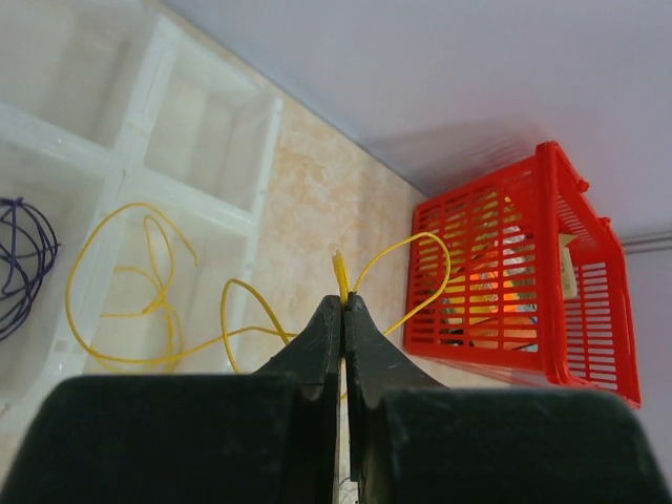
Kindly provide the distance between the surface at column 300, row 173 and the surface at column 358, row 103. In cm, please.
Around 13.2 centimeters, point to point.
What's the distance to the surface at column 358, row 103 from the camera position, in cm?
56.2 centimeters or so.
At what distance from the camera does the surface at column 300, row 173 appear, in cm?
I'd estimate 53.1 centimeters.
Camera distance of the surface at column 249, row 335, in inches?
Roughly 17.3 inches from the viewpoint.
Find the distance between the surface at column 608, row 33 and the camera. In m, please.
Roughly 0.421 meters from the viewpoint.
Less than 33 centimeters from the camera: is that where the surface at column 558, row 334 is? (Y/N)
N.
